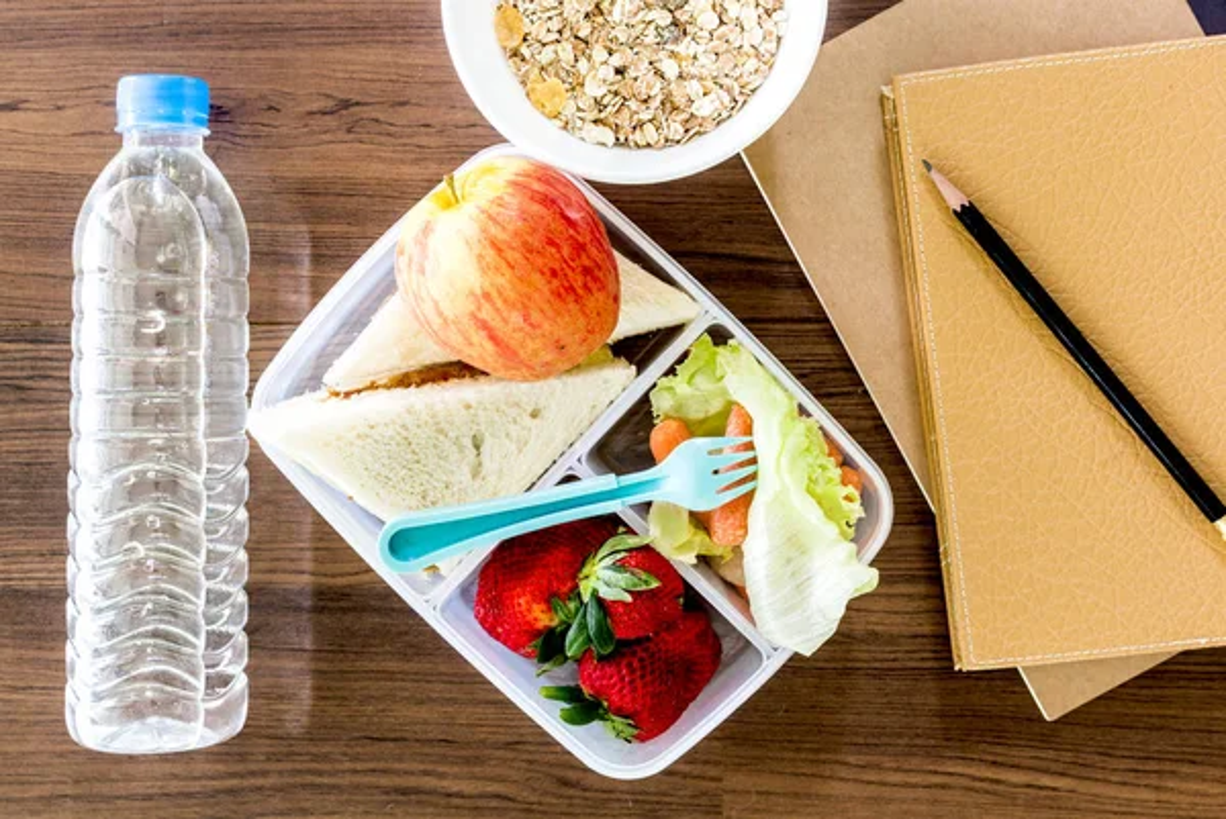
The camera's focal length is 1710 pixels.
Question: Say the depth of the blue plastic fork seen at [571, 503].
Answer: It's roughly 550mm from the lens.

Question: Say the depth of the surface at [1034, 286].
Answer: It's roughly 573mm from the lens.

Question: Say the depth of the red apple seen at [509, 270].
Answer: It's roughly 512mm from the lens.

